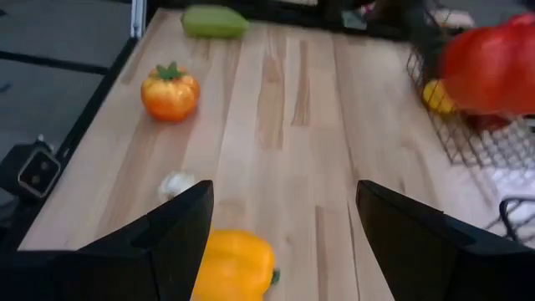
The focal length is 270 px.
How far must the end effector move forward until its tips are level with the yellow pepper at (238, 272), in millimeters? 83 millimeters
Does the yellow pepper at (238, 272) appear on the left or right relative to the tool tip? left
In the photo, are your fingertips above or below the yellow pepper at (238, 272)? above
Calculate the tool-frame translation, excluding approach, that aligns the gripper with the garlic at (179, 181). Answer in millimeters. 107 millimeters to the left, 83 millimeters down
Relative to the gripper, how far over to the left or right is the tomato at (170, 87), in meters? 0.139 meters to the left
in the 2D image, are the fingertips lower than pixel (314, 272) no
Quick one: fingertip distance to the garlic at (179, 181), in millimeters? 219 millimeters
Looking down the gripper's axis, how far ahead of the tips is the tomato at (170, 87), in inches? 10.6 inches
